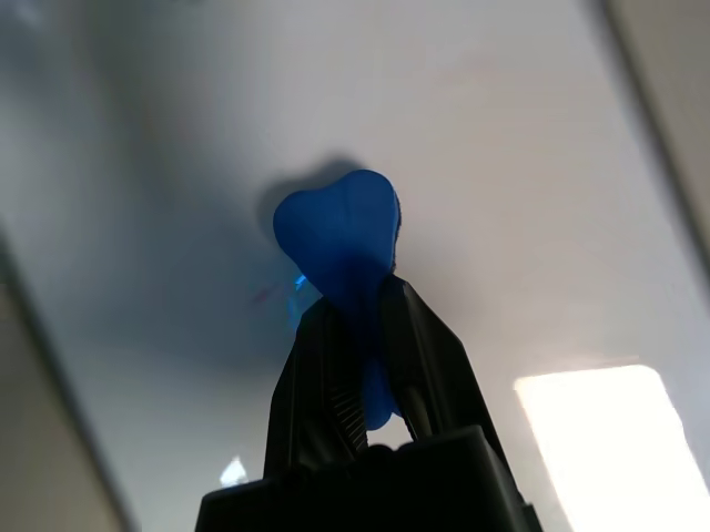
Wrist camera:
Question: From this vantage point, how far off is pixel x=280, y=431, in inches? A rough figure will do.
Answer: The camera is 4 in from pixel x=280, y=431.

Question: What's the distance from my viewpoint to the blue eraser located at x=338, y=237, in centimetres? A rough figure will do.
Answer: Somewhere near 13 cm.

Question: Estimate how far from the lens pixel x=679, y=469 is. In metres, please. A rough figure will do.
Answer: 0.16 m or so.

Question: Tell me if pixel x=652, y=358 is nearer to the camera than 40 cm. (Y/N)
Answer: Y

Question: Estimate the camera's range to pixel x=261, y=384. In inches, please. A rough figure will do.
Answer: It's about 6 in away.

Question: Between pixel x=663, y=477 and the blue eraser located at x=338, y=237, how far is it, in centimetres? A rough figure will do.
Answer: Somewhere around 16 cm.

